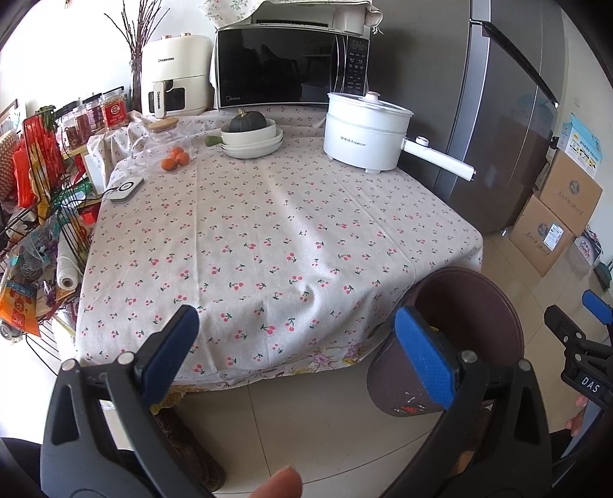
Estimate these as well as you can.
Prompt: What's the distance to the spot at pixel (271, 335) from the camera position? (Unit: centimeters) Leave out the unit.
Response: 27.5

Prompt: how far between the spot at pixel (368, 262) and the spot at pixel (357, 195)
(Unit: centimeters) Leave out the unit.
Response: 19.5

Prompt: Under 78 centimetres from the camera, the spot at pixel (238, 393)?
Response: yes

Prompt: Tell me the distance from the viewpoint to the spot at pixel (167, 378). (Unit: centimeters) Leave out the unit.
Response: 7.0

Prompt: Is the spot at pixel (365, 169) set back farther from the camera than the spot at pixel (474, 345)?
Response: yes

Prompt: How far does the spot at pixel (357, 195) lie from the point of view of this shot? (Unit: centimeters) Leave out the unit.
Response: 46.3

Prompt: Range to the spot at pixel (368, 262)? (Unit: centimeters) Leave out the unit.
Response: 31.3

